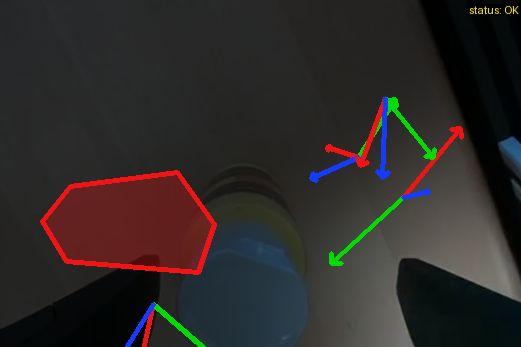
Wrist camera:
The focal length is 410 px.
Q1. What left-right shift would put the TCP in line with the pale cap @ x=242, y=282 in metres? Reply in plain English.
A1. Around 0.01 meters left.

